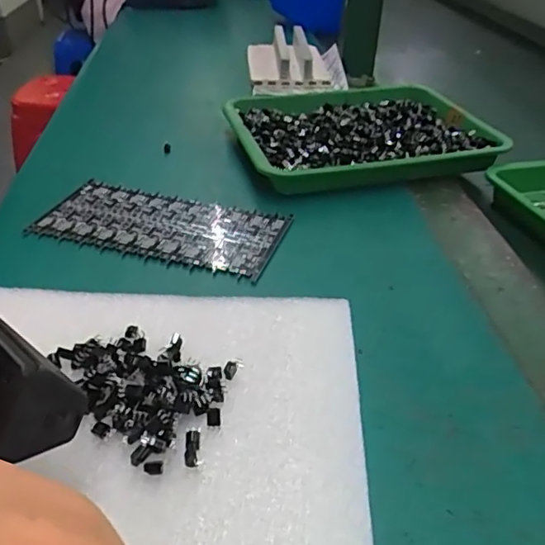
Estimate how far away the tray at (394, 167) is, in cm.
49.8
